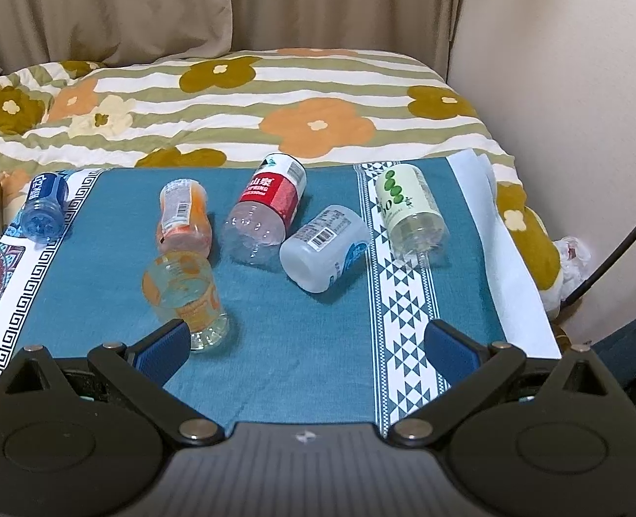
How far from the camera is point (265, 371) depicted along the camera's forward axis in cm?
30.9

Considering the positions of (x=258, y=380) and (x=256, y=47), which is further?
(x=256, y=47)

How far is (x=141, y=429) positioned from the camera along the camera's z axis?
0.054m

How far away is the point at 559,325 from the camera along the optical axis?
798 millimetres

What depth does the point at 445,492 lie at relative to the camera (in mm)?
43

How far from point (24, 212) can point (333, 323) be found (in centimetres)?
39.7

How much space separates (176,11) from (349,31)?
690 millimetres

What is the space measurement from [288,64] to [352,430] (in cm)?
120.7

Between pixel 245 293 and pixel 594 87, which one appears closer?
pixel 245 293

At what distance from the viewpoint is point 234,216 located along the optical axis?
1.159 ft

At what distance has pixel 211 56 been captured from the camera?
1137 mm

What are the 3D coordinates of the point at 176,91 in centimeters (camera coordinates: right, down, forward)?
(-44.0, -51.9, 99.6)

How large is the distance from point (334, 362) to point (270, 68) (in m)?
1.013

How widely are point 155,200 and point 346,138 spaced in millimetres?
530

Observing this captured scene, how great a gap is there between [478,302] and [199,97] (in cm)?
95.7

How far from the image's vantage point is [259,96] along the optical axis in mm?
957

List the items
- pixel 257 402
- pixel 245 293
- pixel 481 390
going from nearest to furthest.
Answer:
pixel 481 390, pixel 257 402, pixel 245 293

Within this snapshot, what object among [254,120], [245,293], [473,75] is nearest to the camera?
[245,293]

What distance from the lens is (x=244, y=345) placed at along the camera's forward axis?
32.4 cm

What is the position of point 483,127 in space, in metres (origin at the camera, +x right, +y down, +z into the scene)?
(0.429, -0.332, 0.830)

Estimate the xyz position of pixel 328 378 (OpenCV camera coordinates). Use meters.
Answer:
(0.009, 0.104, 0.307)

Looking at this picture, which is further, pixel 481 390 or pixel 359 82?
pixel 359 82

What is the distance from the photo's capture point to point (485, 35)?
37.72 inches
